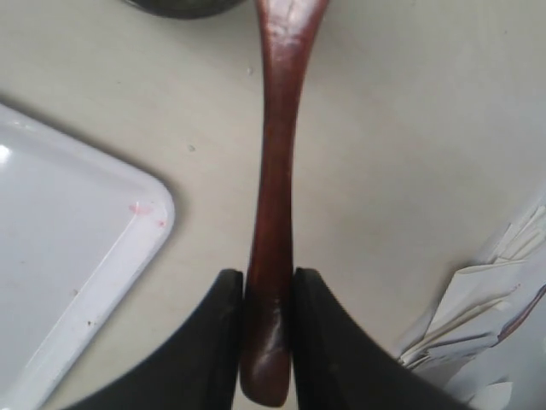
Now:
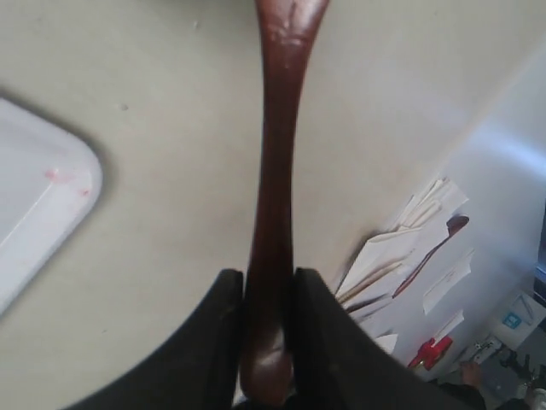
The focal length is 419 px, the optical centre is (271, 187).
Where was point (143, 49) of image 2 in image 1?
[205, 99]
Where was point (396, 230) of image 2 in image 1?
[492, 262]
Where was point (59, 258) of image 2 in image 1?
[144, 281]
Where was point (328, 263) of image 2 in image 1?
[414, 297]
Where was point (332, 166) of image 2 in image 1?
[404, 194]
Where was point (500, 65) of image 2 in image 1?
out of view
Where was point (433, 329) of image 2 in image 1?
out of view
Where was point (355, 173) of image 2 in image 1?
[432, 201]
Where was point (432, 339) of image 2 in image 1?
out of view
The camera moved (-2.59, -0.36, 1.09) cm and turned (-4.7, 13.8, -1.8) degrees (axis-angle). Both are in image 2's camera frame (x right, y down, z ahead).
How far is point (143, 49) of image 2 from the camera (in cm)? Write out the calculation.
Match in image 1: (205, 99)
Lens distortion: small
With the camera's turn undone = (205, 99) rotated by (4.7, -13.8, 1.8) degrees = (96, 51)
Shift in x = 96 - 143 = -47 px
Pixels from centre = 96 - 271 = -175 px
Depth = (focal length · move right - pixels from centre · move ahead) / shift = (419 · (-2.59) - (-175) · 1.09) / (-47) = (-1085.21 - (-190.75)) / (-47) = -894.46 / (-47) = 19.0 cm
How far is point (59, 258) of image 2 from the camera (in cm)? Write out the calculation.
Match in image 1: (144, 281)
Lens distortion: small
With the camera's turn undone = (144, 281) rotated by (4.7, -13.8, 1.8) degrees = (23, 248)
Shift in x = 23 - 59 = -36 px
Pixels from centre = 23 - 271 = -248 px
Depth = (focal length · move right - pixels from centre · move ahead) / shift = (419 · (-2.59) - (-248) · 1.09) / (-36) = (-1085.21 - (-270.32)) / (-36) = -814.89 / (-36) = 22.6 cm
